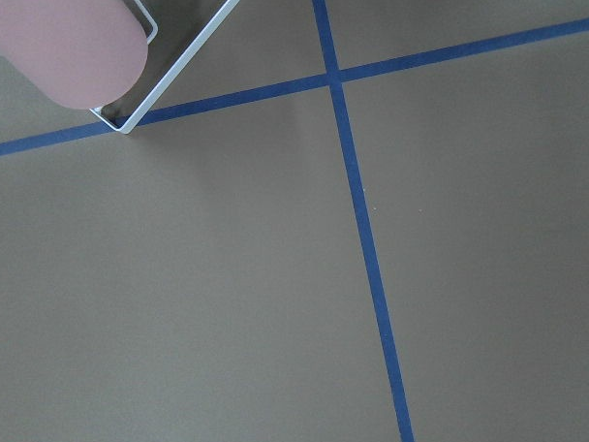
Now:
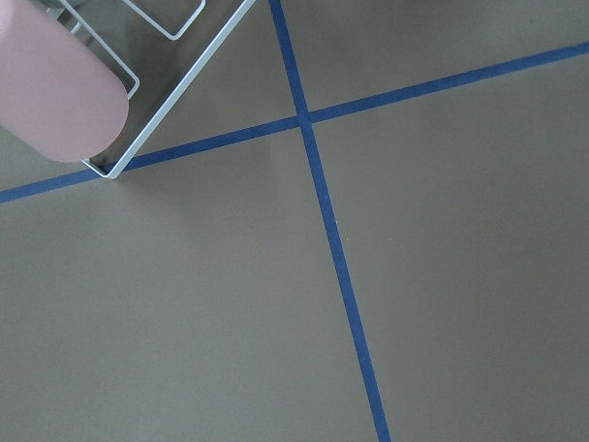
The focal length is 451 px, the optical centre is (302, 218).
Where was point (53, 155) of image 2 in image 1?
[65, 100]
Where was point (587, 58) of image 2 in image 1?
out of view
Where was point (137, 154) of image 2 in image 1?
[152, 108]
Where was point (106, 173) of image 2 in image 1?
[118, 127]
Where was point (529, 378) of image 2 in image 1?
[557, 362]
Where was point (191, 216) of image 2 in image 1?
[208, 177]
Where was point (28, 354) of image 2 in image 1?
[31, 316]
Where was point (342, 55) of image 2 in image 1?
[378, 9]
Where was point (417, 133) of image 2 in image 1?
[454, 98]
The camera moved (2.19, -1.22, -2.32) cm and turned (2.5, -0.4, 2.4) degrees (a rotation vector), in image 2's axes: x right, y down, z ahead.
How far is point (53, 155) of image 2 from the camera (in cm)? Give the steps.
Same point in image 1: (65, 100)
Lens distortion: small
With the camera's turn undone = (65, 100) rotated by (-2.5, 0.4, -2.4) degrees = (67, 131)
Parallax in y = 131 − 155 = -24 px
Pixels from centre = 131 − 218 = -87 px
Depth = (focal length × move down − pixels from centre × move ahead) / parallax = (451 × (-1.22) − (-87) × (-2.32)) / (-24) = (-550.22 − 201.84) / (-24) = -752.06 / (-24) = 31.3 cm
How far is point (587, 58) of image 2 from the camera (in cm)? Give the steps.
Same point in image 1: out of view, so can't triangulate
Depth by eye ≈ 37.6 cm
